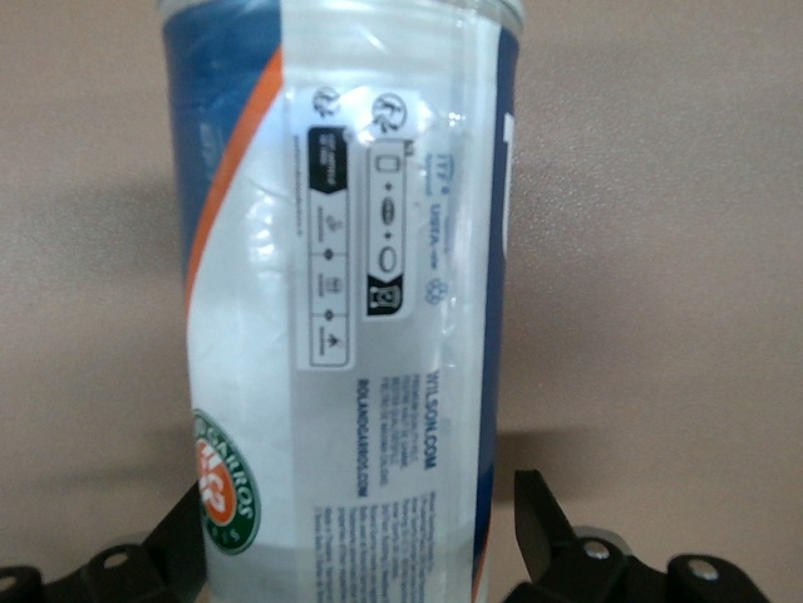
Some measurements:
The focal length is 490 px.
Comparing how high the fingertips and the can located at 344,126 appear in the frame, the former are lower.
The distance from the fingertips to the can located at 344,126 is 5 in.
